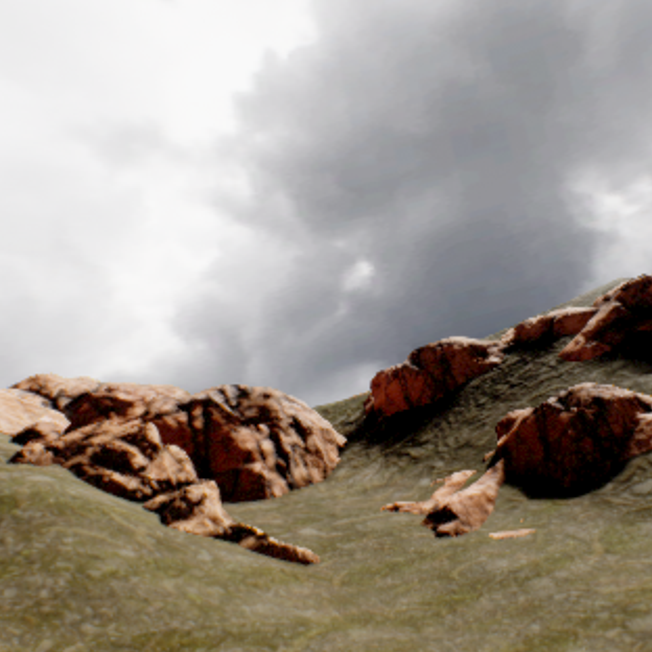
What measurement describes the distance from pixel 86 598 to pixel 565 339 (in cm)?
2598

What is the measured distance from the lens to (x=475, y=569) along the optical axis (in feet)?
57.3

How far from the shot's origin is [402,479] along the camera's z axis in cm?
2876

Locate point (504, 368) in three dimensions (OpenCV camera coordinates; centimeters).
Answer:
(970, 235, 3482)

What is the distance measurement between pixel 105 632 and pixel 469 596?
7.74 metres

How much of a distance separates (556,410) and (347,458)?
40.9 ft

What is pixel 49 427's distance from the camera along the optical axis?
34.4 m

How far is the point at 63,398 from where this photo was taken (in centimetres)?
6433

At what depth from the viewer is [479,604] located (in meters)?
15.2

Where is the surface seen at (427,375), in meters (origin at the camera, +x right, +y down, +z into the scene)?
(5.87, 2.78, 37.06)

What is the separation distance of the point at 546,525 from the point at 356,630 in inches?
320

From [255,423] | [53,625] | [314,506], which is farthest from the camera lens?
[255,423]

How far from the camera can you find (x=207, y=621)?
1464 centimetres

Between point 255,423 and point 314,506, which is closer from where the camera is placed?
point 314,506

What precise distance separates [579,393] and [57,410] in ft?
166

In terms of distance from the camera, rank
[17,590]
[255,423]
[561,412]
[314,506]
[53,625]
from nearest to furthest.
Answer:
[53,625] → [17,590] → [561,412] → [314,506] → [255,423]

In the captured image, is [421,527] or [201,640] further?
[421,527]

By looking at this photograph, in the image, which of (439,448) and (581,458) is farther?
(439,448)

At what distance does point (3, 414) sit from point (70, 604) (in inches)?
1797

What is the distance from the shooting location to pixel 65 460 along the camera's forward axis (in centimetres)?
2539

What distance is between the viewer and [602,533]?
1822 centimetres

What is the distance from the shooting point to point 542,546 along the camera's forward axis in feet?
60.6

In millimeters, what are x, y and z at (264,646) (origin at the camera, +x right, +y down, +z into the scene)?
(-1044, 6171, 13642)
